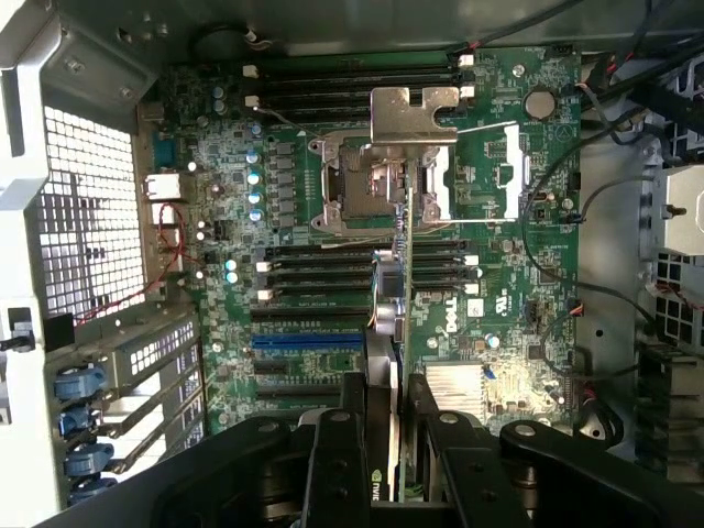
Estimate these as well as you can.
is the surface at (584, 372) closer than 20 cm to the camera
Nope.
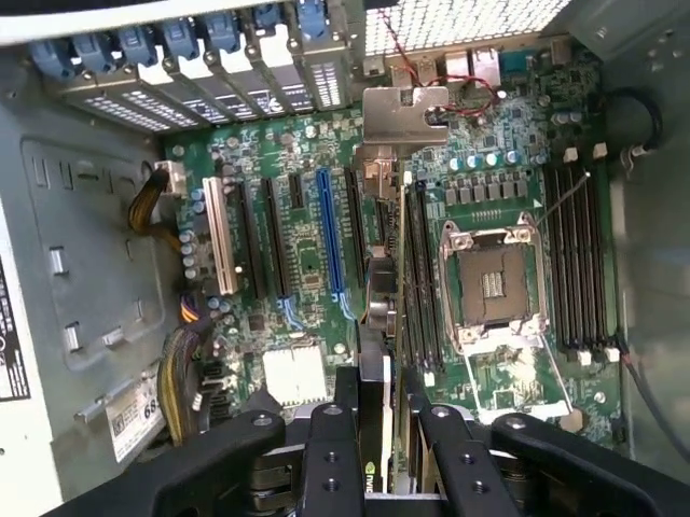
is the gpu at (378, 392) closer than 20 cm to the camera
Yep.
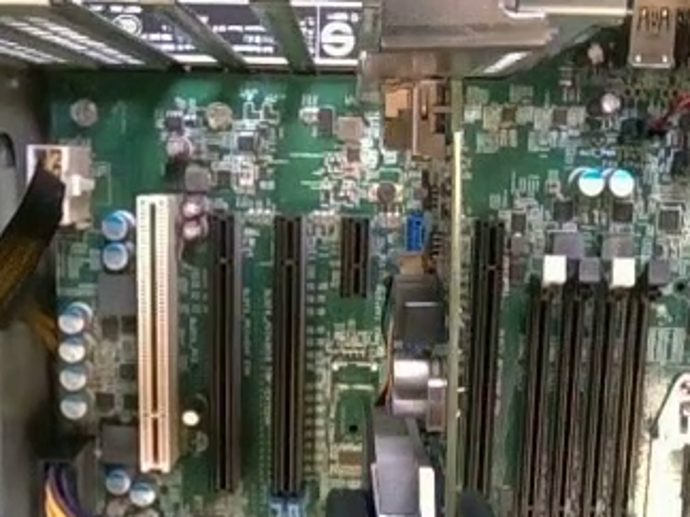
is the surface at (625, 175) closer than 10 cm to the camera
Nope.
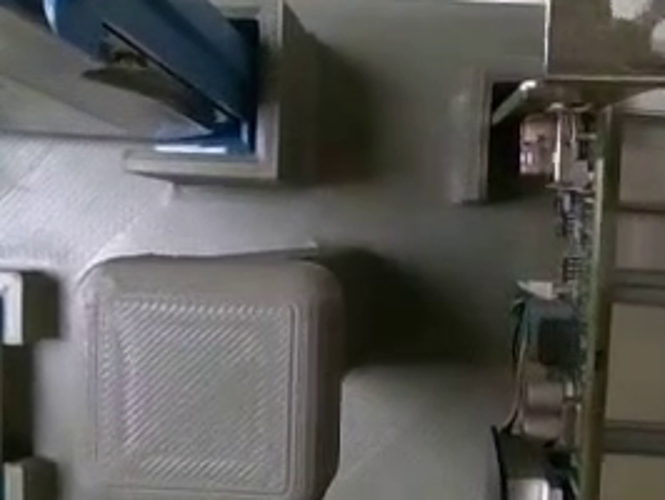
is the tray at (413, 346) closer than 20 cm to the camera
Nope.
